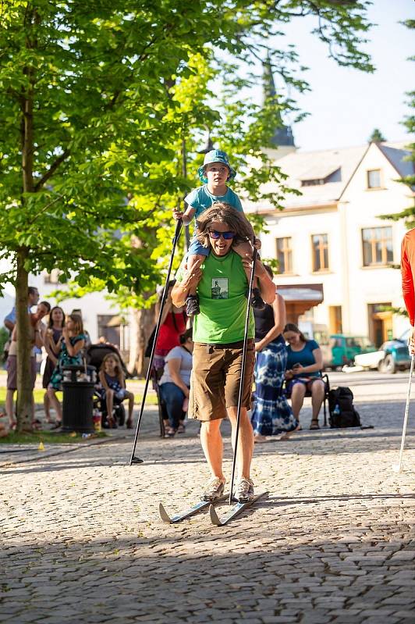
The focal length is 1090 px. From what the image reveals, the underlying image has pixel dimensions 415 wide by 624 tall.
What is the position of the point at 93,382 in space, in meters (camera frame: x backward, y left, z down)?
(-15.21, 1.59, 0.98)

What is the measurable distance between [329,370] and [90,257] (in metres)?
34.9

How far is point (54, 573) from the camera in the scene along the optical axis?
5641 mm

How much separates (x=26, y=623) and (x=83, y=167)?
8960 millimetres

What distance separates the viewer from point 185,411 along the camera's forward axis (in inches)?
593

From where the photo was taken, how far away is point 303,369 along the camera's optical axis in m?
14.9

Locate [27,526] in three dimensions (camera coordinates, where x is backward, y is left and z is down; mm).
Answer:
(-7130, 1175, 1402)

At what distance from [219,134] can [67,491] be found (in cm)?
2196

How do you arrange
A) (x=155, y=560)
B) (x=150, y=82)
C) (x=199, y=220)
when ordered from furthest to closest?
1. (x=150, y=82)
2. (x=199, y=220)
3. (x=155, y=560)

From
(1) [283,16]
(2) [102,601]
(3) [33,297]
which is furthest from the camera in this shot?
(1) [283,16]

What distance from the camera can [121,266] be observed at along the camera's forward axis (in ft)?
48.4

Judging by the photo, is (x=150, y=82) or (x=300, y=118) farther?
(x=300, y=118)

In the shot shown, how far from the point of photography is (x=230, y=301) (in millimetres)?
7758

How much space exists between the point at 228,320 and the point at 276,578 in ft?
9.12

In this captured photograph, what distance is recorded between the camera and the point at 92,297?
66.2 m

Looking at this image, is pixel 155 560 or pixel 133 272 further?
pixel 133 272

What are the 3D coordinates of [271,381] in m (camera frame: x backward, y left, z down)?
(-13.41, -0.79, 0.85)

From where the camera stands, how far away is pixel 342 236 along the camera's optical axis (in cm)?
6100

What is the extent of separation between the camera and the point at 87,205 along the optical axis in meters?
14.0

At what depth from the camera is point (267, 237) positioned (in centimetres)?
6425

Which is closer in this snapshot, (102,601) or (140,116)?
(102,601)

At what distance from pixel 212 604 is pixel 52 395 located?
12.1m

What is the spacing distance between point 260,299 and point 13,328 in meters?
8.86
